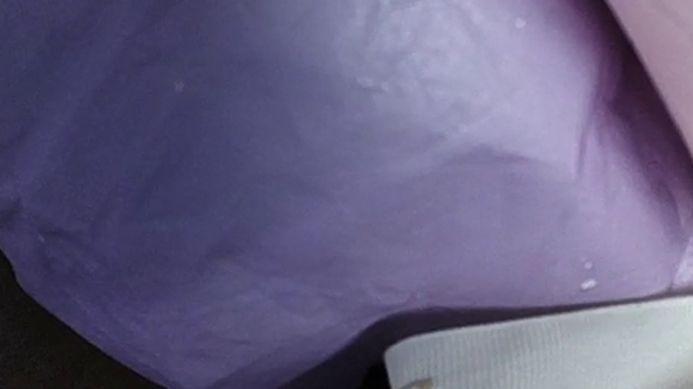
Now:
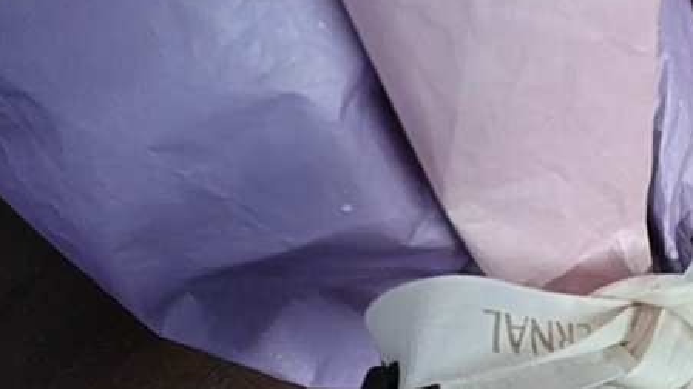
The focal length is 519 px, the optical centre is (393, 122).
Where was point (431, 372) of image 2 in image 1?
moved
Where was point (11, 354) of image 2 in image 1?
out of view
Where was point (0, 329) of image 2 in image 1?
out of view
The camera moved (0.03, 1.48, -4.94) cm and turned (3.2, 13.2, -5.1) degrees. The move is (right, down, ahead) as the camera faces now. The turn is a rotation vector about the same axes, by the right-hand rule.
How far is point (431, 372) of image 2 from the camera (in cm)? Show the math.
Same point in image 1: it moved, so can't triangulate
Depth by eye: about 8.0 cm
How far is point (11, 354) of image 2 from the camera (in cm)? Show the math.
Same point in image 1: out of view, so can't triangulate
Depth by eye: about 14.8 cm
